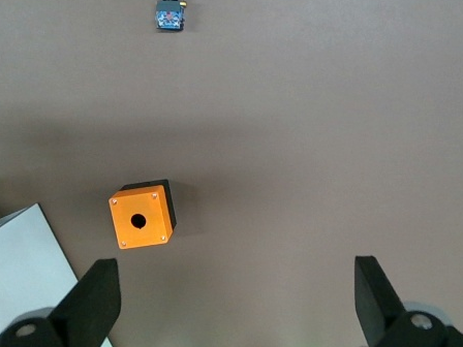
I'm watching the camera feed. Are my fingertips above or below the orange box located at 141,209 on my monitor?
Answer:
below
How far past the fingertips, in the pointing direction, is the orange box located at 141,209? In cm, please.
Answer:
approx. 39.8 cm
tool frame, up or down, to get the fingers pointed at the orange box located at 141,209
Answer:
down
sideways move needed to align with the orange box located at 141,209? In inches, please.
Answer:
6.3 in left
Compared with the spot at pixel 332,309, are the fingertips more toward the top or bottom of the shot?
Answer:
top
